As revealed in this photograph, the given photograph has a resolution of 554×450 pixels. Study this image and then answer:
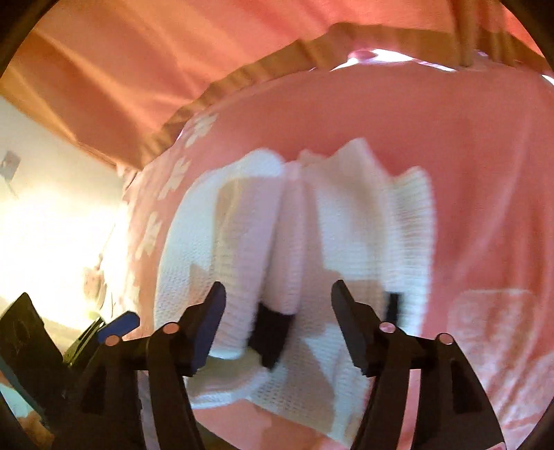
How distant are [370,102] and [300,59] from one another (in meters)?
0.197

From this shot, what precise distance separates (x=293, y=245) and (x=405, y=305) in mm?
98

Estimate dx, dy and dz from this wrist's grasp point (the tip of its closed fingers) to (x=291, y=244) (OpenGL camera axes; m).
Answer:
(0.010, 0.027, -0.037)

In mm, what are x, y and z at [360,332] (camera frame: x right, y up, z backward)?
(33, -39, -72)

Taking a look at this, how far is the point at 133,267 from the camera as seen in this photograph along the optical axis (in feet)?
1.303

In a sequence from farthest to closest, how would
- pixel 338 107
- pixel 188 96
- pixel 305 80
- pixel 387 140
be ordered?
pixel 188 96 > pixel 305 80 > pixel 338 107 > pixel 387 140

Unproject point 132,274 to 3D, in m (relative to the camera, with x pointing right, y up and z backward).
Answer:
(-0.322, -0.094, -0.390)

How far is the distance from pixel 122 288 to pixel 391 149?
0.587 metres

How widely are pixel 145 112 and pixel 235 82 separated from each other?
242 mm

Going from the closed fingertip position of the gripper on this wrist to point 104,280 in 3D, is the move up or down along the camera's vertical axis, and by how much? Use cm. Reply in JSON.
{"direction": "down", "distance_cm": 11.5}

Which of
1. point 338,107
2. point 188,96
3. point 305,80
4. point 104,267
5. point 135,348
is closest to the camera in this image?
point 135,348

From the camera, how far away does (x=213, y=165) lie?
0.357 metres

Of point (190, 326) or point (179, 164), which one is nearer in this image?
point (190, 326)

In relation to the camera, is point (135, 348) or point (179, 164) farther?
point (179, 164)

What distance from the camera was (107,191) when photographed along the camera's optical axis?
63.3cm

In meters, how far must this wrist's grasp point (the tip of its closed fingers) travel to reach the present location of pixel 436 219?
0.154

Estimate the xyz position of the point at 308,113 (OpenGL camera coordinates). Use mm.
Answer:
(47, 179, -285)

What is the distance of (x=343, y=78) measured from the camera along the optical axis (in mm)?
278

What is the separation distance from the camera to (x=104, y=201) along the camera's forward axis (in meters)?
0.628

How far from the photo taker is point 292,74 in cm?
34.7

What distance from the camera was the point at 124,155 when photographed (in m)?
0.483

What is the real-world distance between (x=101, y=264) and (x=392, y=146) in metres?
0.862

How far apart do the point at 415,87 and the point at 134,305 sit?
62.4 centimetres

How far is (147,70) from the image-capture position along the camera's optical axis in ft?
0.988

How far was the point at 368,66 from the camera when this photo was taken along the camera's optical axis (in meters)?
0.261

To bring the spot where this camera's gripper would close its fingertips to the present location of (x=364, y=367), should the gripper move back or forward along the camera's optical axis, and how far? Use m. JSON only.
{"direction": "back", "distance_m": 0.068}

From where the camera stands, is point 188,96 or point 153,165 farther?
point 153,165
